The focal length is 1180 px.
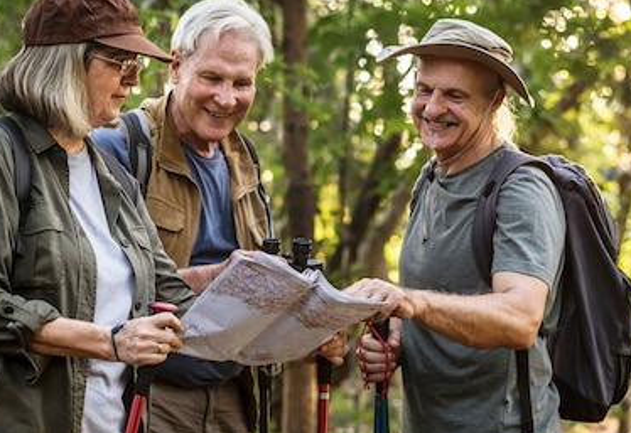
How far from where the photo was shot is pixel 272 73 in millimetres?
4830

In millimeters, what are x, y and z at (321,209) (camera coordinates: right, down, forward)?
(37, -42, 7312)

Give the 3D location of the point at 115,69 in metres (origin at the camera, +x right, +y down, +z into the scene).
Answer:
(-0.45, -0.33, 2.66)

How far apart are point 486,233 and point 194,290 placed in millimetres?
869

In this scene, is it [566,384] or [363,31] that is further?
[363,31]

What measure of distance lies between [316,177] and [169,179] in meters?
3.75

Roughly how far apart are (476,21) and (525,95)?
2.38 m

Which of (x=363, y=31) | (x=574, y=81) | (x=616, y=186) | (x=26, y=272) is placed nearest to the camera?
(x=26, y=272)

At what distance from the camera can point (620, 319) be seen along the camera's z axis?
2868 mm

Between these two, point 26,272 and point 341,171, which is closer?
point 26,272

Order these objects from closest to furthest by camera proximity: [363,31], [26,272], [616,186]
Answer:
[26,272]
[363,31]
[616,186]

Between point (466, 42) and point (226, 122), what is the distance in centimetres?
82

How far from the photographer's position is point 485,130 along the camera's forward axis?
2900mm

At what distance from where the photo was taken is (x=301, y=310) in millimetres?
2616

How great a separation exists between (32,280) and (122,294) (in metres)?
0.25

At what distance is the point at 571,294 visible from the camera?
2.87 m

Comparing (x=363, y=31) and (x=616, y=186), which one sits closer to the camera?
(x=363, y=31)

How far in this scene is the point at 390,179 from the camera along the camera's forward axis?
241 inches

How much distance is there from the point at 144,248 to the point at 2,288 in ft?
1.49

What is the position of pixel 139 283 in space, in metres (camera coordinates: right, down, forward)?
(-0.40, 0.15, 2.75)

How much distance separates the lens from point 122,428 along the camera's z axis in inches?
107

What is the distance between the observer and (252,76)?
3.35 metres

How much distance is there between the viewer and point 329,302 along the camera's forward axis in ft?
8.32
